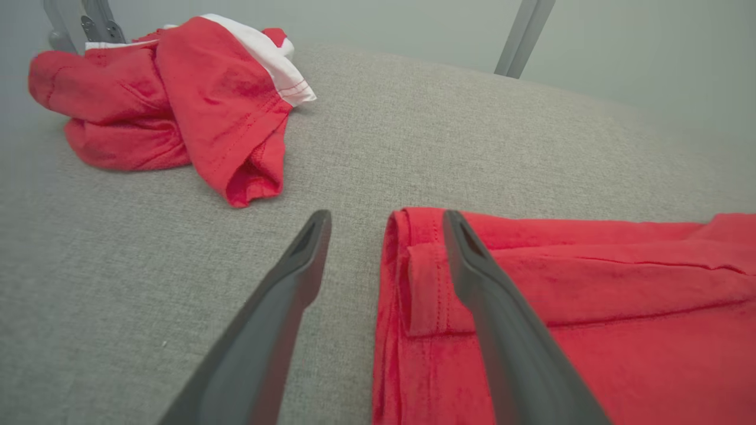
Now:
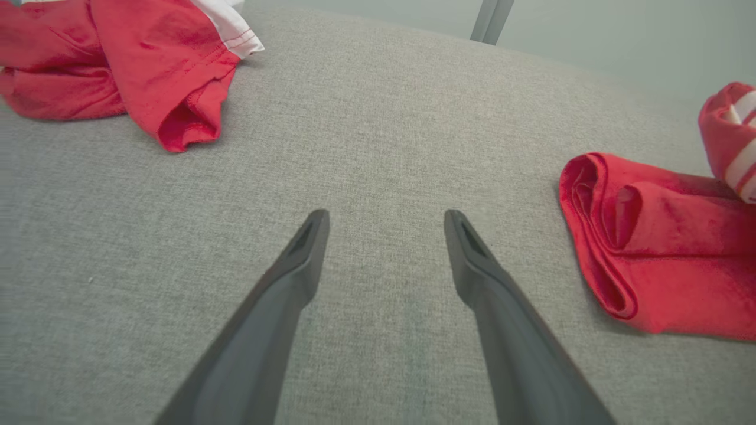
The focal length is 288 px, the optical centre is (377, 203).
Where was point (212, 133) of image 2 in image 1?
[275, 189]
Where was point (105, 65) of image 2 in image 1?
[171, 118]
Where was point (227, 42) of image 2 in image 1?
[281, 92]
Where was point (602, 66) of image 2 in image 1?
[629, 95]
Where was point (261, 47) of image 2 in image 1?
[313, 97]
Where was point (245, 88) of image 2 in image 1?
[299, 138]
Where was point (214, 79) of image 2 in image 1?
[273, 132]
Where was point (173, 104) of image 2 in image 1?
[240, 161]
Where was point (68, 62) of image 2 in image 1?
[135, 116]
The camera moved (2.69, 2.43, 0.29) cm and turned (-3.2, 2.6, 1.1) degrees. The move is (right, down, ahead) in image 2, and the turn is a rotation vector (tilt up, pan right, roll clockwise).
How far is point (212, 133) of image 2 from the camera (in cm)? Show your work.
Match in image 1: (275, 189)
Lens distortion: small
With the camera's turn undone = (275, 189) rotated by (3.2, -2.6, -1.1) degrees = (259, 175)
Parallax in x = 259 - 212 = 47 px
Pixels from centre = 259 - 377 = -118 px
Depth = (focal length * move right - pixels from centre * move ahead) / parallax = (288 * 2.69 - (-118) * 0.29) / 47 = (774.72 - (-34.22)) / 47 = 808.94 / 47 = 17.2 cm
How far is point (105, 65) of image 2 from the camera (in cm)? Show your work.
Match in image 1: (171, 118)
Lens distortion: too large to triangulate
Depth by eye ≈ 17.3 cm
